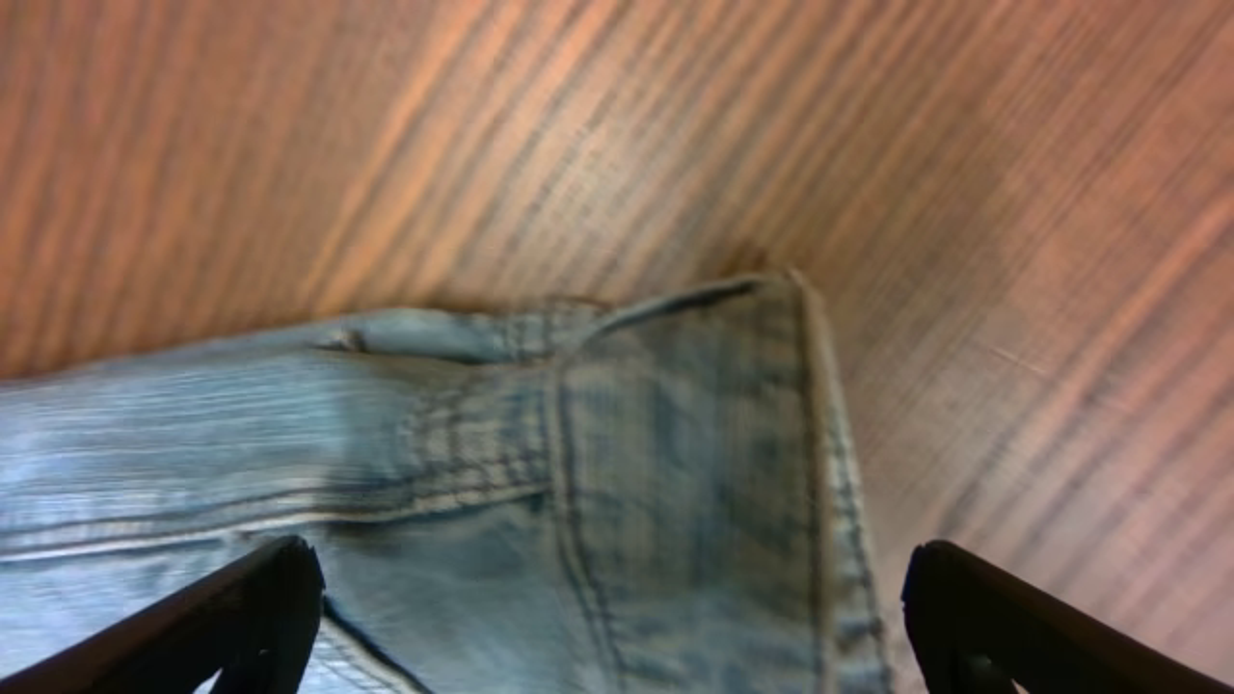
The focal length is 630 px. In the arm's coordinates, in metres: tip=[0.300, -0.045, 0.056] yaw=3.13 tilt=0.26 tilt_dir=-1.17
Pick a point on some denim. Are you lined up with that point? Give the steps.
Denim: pixel (560, 473)
Where the gripper would land: (636, 446)
Offset right in the picture: about -0.019 m
Offset up in the picture: about -0.007 m
Picture right, in the arm's axes = (cos(yaw), sin(yaw)) = (cos(3.13), sin(3.13)) = (-1.000, 0.012)
Picture up, in the arm's axes = (-sin(yaw), cos(yaw)) = (-0.012, -1.000)
Move = offset right * picture right + offset up * picture up = -0.019 * (-1.000, 0.012) + (-0.007) * (-0.012, -1.000) = (0.019, 0.007) m
New position = tip + move = (0.300, -0.045) + (0.019, 0.007) = (0.319, -0.038) m
Length of the move = sqrt(0.019^2 + 0.007^2) = 0.02025 m
Lined up (within 0.02 m)? 0.02025 >= 0.02, so no
